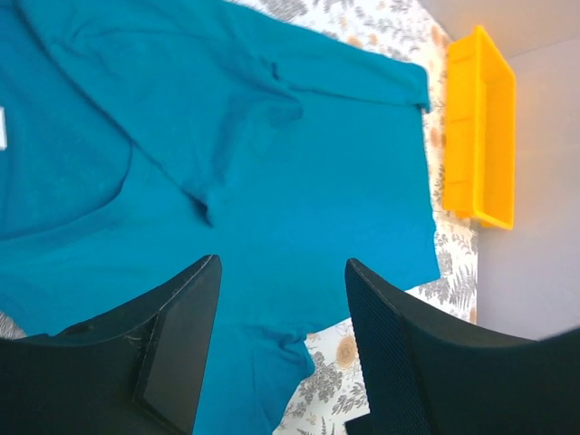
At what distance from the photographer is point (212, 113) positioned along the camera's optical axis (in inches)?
12.94

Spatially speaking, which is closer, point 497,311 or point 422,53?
point 422,53

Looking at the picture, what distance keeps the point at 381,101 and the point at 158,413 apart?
0.531 metres

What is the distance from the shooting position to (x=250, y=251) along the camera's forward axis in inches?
14.16

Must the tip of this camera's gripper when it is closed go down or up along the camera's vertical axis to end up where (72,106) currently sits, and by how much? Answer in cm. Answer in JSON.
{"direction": "up", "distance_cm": 10.0}

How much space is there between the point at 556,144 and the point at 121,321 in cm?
94.7

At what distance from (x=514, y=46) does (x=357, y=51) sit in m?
0.554

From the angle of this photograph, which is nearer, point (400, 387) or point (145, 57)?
point (400, 387)

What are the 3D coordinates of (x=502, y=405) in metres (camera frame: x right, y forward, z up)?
(0.029, 0.047, -0.024)

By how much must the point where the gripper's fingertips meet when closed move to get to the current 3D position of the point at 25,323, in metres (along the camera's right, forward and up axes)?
(-0.166, 0.078, -0.049)

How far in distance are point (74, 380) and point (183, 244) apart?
266 mm

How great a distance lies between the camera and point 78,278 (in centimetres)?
25.1

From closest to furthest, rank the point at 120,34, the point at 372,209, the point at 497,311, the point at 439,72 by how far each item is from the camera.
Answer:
the point at 120,34 → the point at 372,209 → the point at 439,72 → the point at 497,311

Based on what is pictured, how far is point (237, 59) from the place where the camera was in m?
0.338

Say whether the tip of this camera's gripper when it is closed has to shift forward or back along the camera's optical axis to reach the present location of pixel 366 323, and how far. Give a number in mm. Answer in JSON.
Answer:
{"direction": "back", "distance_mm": 43}

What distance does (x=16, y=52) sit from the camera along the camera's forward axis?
23.0cm

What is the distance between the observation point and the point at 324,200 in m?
0.439

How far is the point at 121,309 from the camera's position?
0.288 feet

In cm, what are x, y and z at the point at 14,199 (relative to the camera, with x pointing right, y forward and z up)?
(-17.4, 22.7, 1.4)

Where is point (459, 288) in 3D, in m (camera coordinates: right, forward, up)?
(0.369, 0.737, -0.141)

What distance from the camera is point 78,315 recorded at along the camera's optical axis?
0.250 metres

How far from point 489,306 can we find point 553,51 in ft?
1.940

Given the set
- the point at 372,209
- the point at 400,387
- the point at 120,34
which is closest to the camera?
the point at 400,387

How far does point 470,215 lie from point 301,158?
0.408 m

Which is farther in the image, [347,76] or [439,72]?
[439,72]

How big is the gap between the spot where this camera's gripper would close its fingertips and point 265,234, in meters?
0.225

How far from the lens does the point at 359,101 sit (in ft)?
1.620
